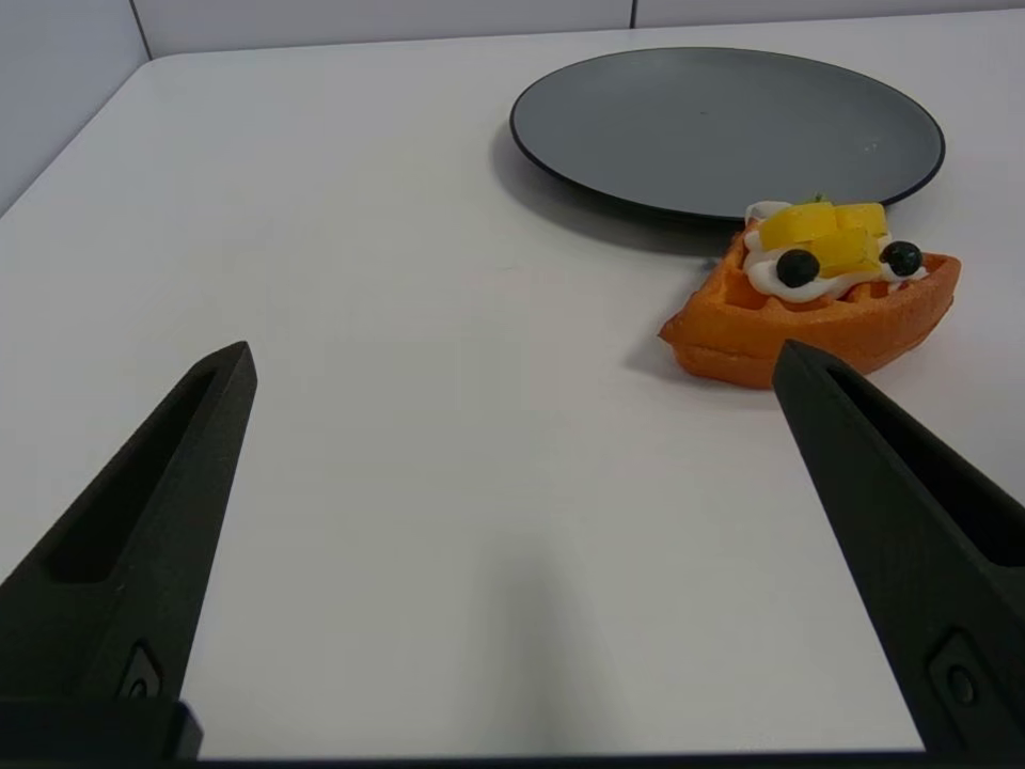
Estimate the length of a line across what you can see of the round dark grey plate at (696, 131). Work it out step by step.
Actual size ≈ 23.6 cm
Opposite edges: (510, 122), (944, 146)
Size in pixels = √((944 − 510)² + (146 − 122)²) = 435 px
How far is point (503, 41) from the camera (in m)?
0.59
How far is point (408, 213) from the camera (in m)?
0.39
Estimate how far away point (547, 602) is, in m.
0.20
